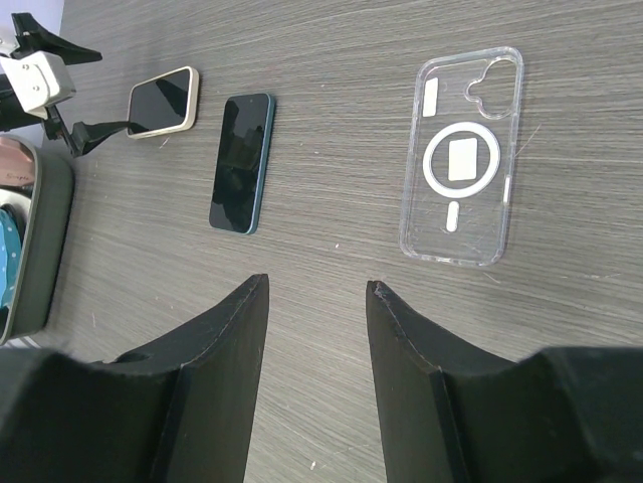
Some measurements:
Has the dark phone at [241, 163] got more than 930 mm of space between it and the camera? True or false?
false
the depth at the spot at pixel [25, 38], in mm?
364 mm
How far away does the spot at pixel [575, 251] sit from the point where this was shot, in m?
0.244 m
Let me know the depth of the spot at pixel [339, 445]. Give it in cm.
33.0 cm
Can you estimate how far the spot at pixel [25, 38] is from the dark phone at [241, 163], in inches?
8.9 in
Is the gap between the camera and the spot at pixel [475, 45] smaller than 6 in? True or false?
false
